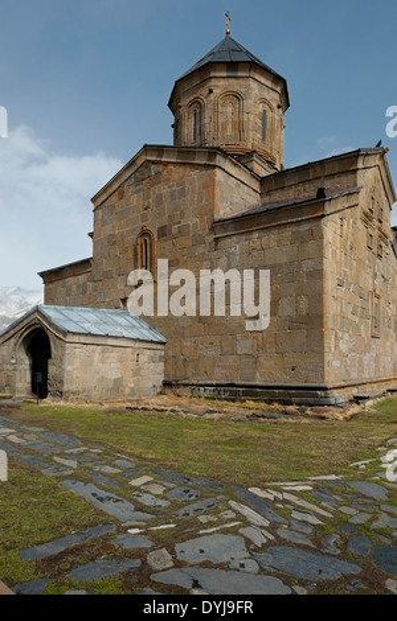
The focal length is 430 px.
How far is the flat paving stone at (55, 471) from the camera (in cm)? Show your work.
Opposite edges: (41, 470), (73, 471)
Physical size: about 31.0 cm
Apparent size = sqrt((73 - 41)^2 + (471 - 470)^2) = 32 px
Distance = focal length * physical size / apparent size = 430 * 31.0 / 32 = 416.6 cm
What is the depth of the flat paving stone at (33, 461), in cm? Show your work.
Opposite edges: (19, 457), (48, 465)
Physical size: about 32.0 cm
Apparent size = sqrt((48 - 19)^2 + (465 - 457)^2) = 30 px
Distance = focal length * physical size / apparent size = 430 * 32.0 / 30 = 458.7 cm
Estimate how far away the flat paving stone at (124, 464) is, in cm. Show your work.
Opposite edges: (115, 461), (134, 467)
Physical size: about 21.8 cm
Apparent size = sqrt((134 - 115)^2 + (467 - 461)^2) = 20 px
Distance = focal length * physical size / apparent size = 430 * 21.8 / 20 = 468.7 cm
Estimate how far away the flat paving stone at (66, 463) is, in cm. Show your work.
Opposite edges: (53, 458), (77, 465)
Physical size: about 27.1 cm
Apparent size = sqrt((77 - 53)^2 + (465 - 458)^2) = 25 px
Distance = focal length * physical size / apparent size = 430 * 27.1 / 25 = 466.1 cm
